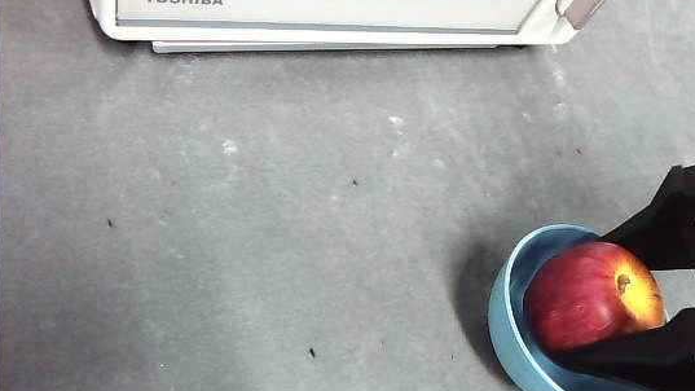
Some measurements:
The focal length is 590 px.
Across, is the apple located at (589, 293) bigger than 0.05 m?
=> Yes
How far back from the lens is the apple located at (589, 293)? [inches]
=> 13.0 in
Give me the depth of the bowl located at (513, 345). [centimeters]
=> 33.6 cm
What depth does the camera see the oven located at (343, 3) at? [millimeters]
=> 372 mm
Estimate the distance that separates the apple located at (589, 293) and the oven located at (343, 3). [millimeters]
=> 235 mm
